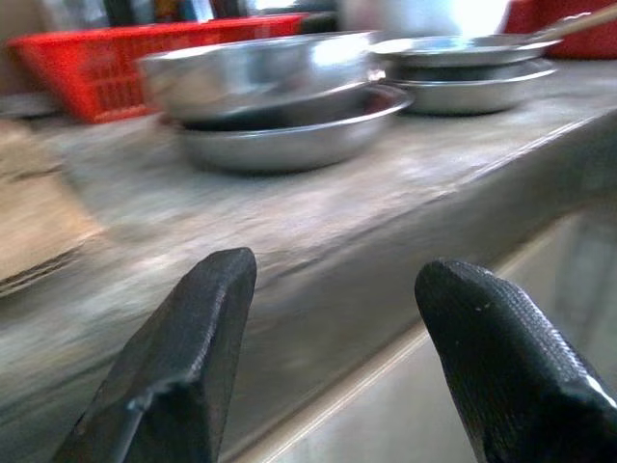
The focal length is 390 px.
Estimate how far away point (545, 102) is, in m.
0.343
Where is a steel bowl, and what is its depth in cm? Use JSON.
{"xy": [215, 82], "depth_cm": 20.0}
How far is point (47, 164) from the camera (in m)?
0.250
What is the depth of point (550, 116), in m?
0.305
